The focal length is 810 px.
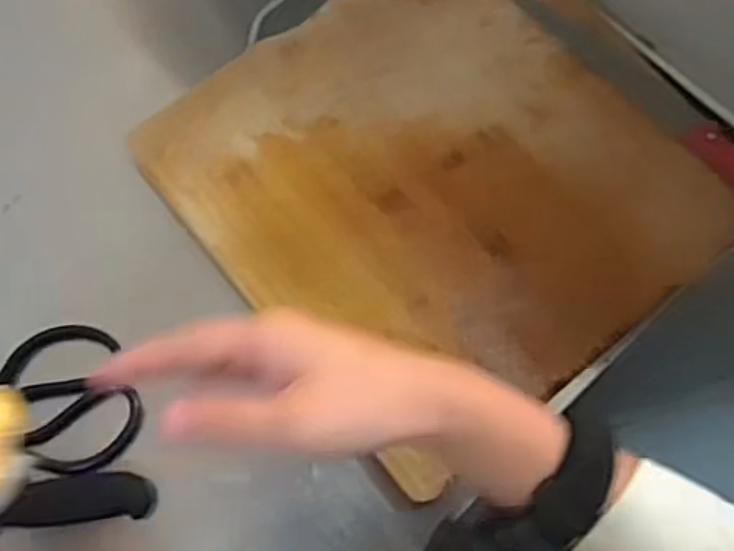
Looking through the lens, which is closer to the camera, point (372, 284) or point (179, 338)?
point (179, 338)

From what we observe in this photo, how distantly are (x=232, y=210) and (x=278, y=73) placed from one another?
115 millimetres

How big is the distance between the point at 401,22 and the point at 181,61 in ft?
1.672

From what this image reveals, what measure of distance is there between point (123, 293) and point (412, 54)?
654 millimetres

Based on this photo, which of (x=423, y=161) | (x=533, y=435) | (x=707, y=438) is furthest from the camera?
(x=707, y=438)

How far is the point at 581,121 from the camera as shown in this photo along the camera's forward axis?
2.066 feet

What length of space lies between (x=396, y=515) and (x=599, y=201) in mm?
268

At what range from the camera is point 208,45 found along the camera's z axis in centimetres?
106.3

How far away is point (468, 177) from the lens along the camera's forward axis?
61.4 centimetres

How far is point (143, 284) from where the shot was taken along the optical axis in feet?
3.744

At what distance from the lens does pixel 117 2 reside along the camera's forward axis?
1.022 m

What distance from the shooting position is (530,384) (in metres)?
0.575

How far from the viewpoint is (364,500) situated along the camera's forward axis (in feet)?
1.816

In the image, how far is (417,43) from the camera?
64.0cm

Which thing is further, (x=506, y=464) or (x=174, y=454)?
(x=174, y=454)

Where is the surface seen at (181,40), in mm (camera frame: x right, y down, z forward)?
(-241, -302, 1055)

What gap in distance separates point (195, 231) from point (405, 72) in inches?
7.89

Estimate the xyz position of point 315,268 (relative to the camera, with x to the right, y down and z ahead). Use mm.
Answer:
(-38, -4, 580)

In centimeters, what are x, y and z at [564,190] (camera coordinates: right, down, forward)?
(14.3, -6.1, 61.1)

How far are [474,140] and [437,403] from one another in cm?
32.4

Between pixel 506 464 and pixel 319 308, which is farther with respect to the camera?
pixel 319 308

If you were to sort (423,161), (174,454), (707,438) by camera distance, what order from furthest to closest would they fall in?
(707,438), (423,161), (174,454)

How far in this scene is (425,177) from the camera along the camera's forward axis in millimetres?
609
